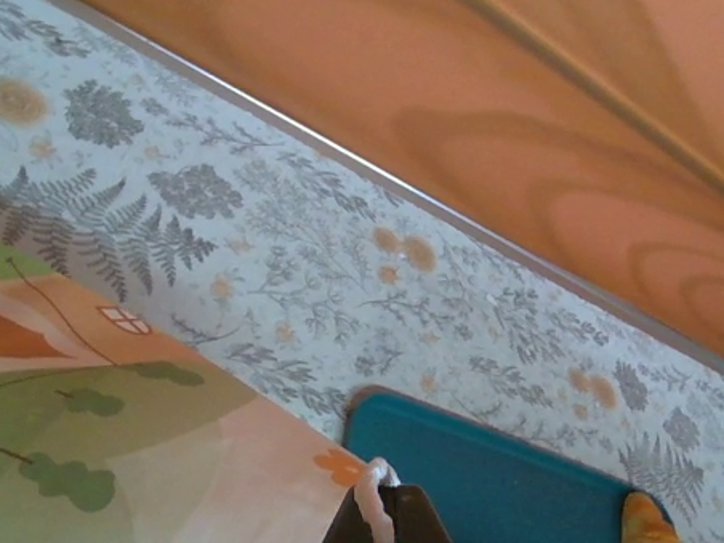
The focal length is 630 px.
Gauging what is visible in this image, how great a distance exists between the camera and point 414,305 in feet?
1.868

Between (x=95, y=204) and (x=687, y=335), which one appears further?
(x=687, y=335)

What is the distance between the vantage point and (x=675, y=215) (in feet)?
2.293

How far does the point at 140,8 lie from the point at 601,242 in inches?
21.59

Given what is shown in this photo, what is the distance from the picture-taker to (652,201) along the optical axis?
0.684 metres

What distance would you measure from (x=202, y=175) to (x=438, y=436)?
284 millimetres

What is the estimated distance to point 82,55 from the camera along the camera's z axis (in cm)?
49.8

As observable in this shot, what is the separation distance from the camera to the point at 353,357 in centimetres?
49.9

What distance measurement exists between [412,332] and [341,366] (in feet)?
0.290

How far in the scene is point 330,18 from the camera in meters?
0.547

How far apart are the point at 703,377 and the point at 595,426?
284 mm

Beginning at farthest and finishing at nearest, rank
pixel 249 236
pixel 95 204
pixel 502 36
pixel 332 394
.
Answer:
pixel 502 36
pixel 249 236
pixel 332 394
pixel 95 204

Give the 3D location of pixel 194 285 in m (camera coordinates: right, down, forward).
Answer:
(-0.120, 0.011, 0.451)

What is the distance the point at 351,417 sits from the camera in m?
0.464

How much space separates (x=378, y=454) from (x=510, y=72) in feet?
1.182

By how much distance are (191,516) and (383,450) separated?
25.0cm

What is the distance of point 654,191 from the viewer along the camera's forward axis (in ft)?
2.212

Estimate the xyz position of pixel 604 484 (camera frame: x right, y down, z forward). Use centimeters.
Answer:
(23.3, 20.5, 58.6)

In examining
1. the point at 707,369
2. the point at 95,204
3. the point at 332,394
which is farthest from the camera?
the point at 707,369

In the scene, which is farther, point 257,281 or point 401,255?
point 401,255

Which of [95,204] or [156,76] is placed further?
[156,76]

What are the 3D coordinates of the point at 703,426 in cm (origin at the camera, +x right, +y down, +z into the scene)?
(42.2, 19.2, 75.2)

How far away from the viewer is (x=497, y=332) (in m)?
0.617
